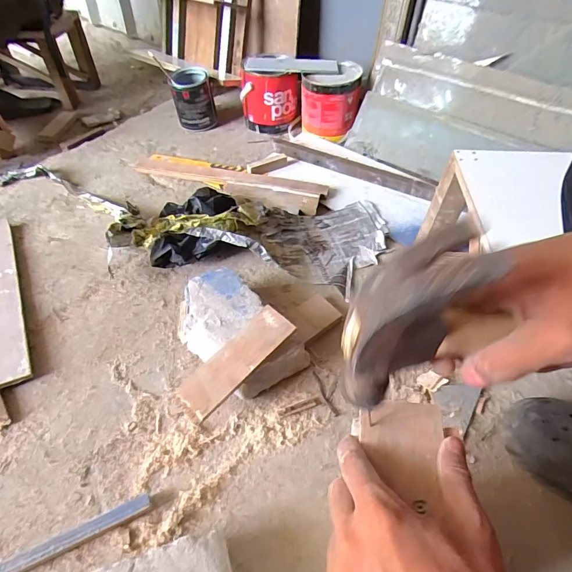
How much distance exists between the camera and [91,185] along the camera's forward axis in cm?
90.0

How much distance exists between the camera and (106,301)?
68.9cm

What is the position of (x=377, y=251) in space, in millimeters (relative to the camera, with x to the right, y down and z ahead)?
(184, -69, 784)

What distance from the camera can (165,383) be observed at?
23.40 inches

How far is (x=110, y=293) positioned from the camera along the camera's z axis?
70.2 cm

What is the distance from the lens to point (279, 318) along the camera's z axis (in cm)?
55.5

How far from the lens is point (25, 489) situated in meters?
0.495

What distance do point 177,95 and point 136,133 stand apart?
15.4 cm

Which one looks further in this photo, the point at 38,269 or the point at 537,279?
the point at 38,269

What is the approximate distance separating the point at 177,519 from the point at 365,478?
1.117 feet

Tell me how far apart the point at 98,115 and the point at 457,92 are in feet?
3.358

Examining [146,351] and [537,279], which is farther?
[146,351]

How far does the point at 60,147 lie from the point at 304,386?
912 millimetres

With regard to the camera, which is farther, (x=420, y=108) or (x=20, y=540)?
(x=420, y=108)

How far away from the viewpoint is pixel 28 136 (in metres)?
1.065

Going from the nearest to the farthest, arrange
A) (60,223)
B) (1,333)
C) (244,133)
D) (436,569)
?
(436,569) < (1,333) < (60,223) < (244,133)

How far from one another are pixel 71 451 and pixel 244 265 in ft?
1.330

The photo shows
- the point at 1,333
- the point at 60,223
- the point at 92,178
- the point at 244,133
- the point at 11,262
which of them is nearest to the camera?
the point at 1,333

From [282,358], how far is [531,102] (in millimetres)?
791

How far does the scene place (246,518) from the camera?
0.481 metres

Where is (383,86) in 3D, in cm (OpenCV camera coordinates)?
(24.2, -49.4, 96.8)

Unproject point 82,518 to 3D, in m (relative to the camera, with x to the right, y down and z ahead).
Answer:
(-0.248, 0.283, 0.476)

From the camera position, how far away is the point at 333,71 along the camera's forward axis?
96.4 cm
